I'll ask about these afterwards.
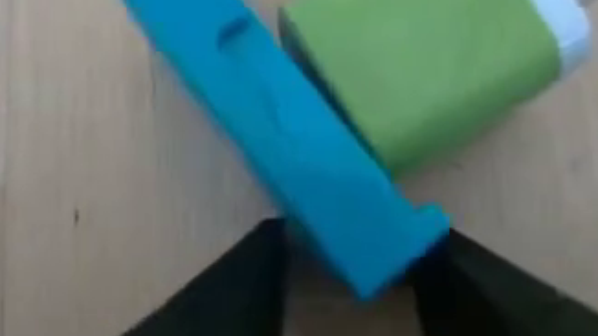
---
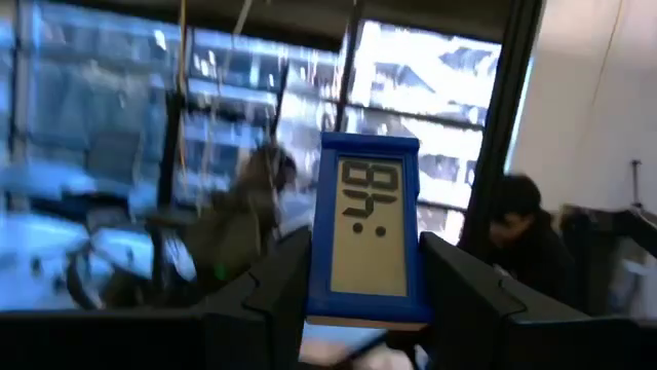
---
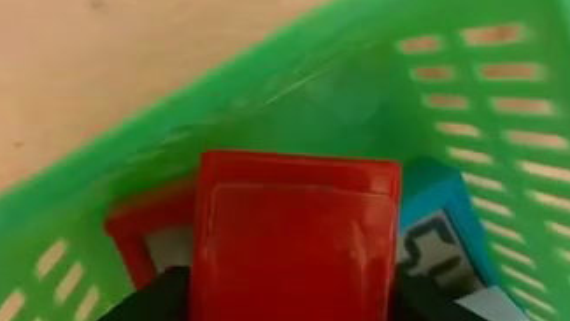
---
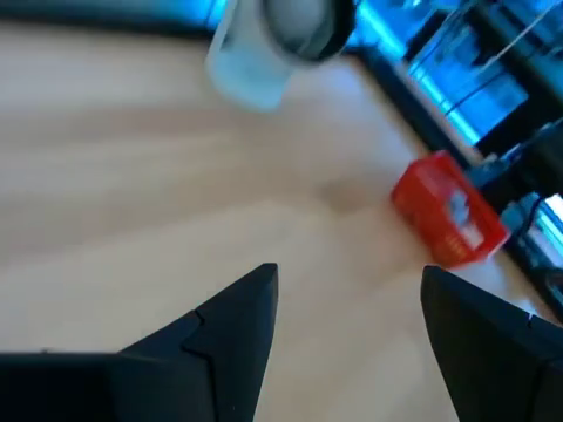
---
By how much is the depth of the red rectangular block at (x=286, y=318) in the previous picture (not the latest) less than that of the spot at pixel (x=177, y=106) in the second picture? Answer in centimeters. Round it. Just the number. 101
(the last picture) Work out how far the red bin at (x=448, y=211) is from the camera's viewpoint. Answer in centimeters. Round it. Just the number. 46
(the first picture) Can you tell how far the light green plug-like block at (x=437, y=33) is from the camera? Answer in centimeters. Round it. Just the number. 8
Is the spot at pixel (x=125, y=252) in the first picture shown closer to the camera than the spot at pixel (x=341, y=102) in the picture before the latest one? yes
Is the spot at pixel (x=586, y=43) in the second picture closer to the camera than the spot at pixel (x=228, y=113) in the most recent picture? no
